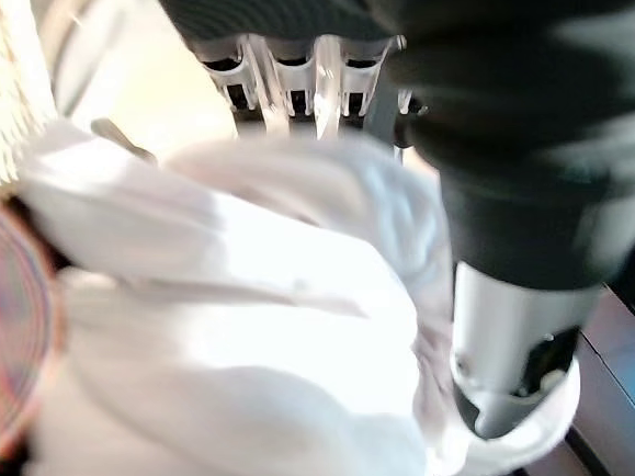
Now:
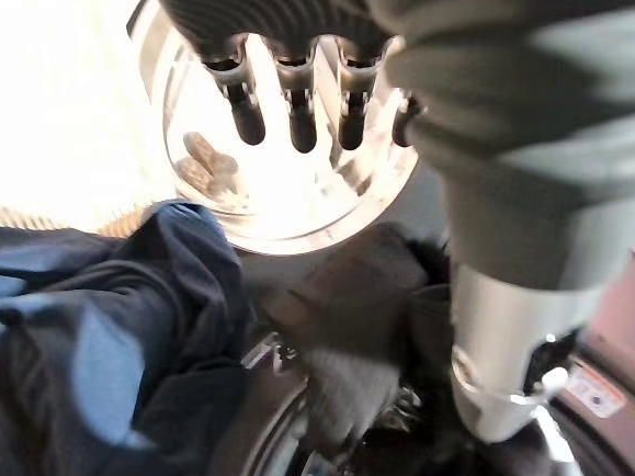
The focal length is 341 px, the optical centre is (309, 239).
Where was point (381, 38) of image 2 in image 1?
on the gripper
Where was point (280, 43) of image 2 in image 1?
on the gripper
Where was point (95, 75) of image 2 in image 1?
out of view
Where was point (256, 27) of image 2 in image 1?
on the gripper
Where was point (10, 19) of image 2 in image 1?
out of view
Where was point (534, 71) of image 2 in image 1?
on the gripper
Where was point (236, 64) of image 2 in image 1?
on the gripper
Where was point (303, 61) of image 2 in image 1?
on the gripper
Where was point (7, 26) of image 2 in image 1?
out of view
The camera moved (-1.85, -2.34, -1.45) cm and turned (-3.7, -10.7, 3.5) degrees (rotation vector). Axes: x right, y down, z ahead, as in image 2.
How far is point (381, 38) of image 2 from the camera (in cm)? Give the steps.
Same point in image 1: it moves with the camera, so can't triangulate
Depth by eye ~ 8.0 cm
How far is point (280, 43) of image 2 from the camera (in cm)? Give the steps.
Same point in image 1: it moves with the camera, so can't triangulate
Depth by eye ~ 8.3 cm
